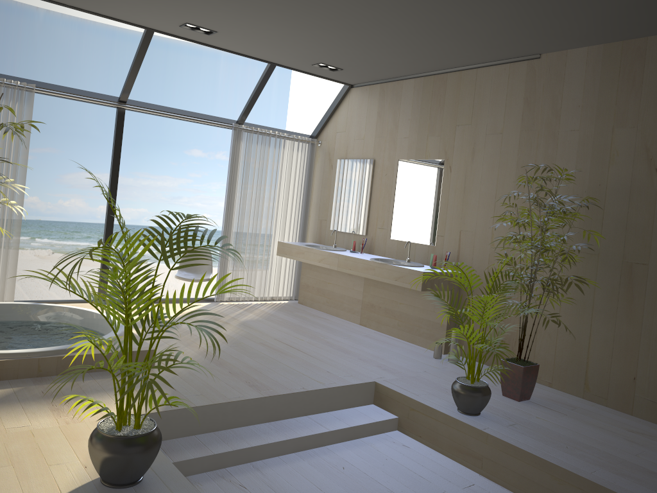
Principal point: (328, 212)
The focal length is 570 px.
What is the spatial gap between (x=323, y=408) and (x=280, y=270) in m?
3.25

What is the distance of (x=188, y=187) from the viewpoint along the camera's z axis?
16.5 metres

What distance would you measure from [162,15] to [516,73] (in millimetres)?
3156

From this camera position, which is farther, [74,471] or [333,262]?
[333,262]

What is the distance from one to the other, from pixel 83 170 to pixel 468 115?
12.6 meters

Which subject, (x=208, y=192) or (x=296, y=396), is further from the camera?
(x=208, y=192)

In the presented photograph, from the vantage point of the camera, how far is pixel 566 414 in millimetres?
3944

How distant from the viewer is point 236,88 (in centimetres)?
1689

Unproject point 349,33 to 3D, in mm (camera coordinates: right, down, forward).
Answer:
(179, -1533, 4875)

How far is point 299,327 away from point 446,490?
2.82 metres

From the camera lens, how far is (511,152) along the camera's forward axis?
5.04 meters

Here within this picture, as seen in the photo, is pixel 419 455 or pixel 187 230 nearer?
pixel 187 230

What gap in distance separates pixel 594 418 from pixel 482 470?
102cm

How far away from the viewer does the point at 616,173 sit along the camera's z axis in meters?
4.29

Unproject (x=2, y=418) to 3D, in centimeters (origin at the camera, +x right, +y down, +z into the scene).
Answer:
(-168, 106, 293)

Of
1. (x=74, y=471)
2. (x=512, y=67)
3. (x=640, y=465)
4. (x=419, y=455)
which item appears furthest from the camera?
(x=512, y=67)

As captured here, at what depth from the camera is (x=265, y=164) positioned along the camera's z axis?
6868 mm

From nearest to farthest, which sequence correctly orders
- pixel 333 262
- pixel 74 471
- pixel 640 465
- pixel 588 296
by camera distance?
pixel 74 471 → pixel 640 465 → pixel 588 296 → pixel 333 262

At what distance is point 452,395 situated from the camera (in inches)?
148

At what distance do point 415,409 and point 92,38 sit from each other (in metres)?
14.6

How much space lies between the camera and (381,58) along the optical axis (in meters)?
5.56

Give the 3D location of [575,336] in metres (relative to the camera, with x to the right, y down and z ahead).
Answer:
(1.93, 0.97, 4.45)

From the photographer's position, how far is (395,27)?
458cm
